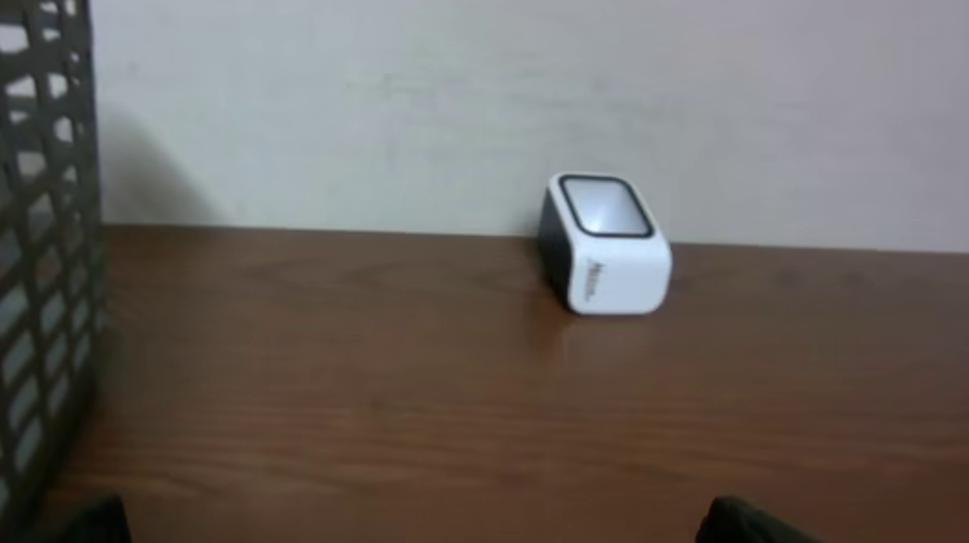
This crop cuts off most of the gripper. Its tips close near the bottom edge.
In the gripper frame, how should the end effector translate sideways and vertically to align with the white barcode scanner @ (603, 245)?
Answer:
Right 15.8 cm, down 9.0 cm.
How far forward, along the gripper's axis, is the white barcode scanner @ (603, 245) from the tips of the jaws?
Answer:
39.6 cm.
